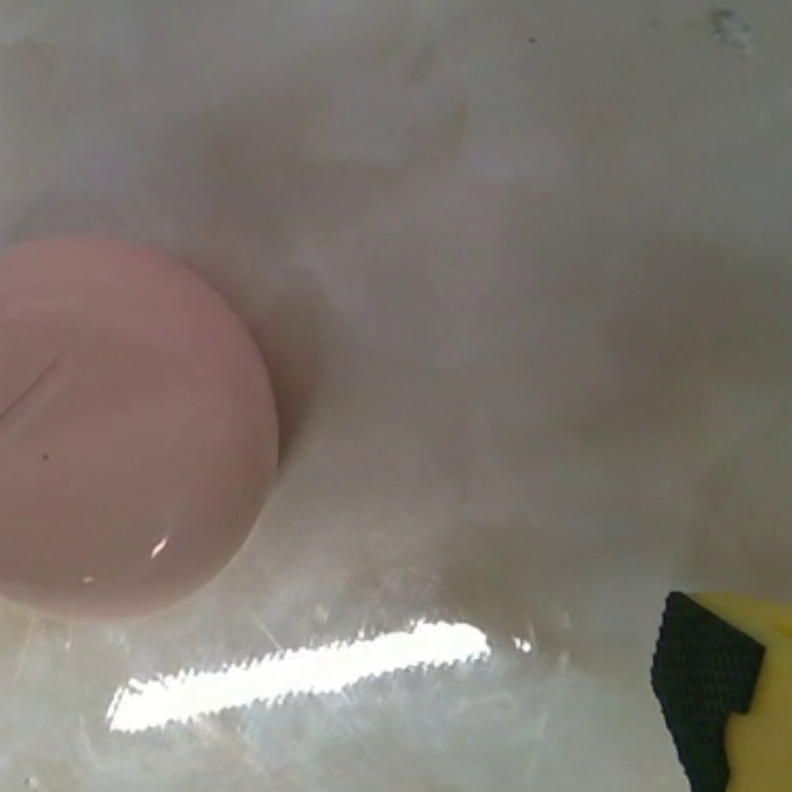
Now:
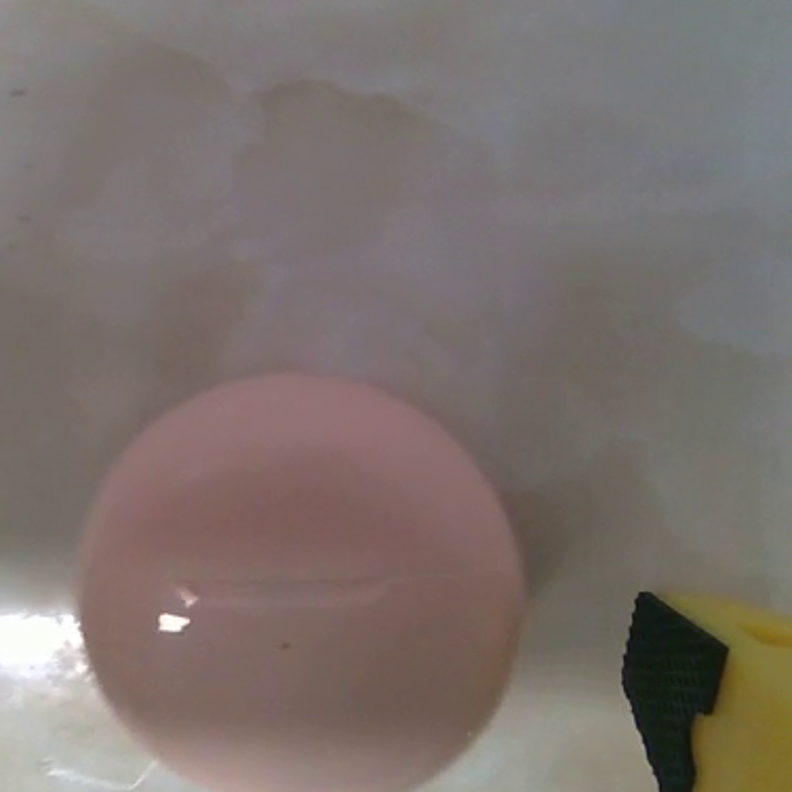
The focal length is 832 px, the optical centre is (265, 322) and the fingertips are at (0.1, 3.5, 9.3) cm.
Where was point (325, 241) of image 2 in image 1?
[15, 170]
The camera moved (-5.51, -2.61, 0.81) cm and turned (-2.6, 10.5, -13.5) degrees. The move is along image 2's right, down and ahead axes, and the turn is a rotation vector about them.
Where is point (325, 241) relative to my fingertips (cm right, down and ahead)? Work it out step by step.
In image 1: (15, 170)
Lens distortion: small
With the camera's turn undone = (15, 170) rotated by (2.6, -10.5, 13.5) degrees = (-113, 40)
Parallax in x = -113 - 325 = -438 px
Pixels from centre = -113 - 265 = -378 px
Depth = (focal length * move right - pixels from centre * move ahead) / parallax = (832 * (-5.51) - (-378) * 0.81) / (-438) = (-4584.32 - (-306.18)) / (-438) = -4278.14 / (-438) = 9.8 cm
Right of the camera = (x - centre x) * depth / focal length = (325 - 265) * 9.8 / 832 = 0.7 cm
Down from the camera = (y - centre y) * depth / focal length = (241 - 322) * 9.8 / 832 = -1.0 cm
From the fingertips = (right, down, depth) - fingertips = (0.7, -1.0, 9.8) - (0.1, 3.5, 9.3) = (0.6, -4.5, 0.5) cm
Between the fingers? no
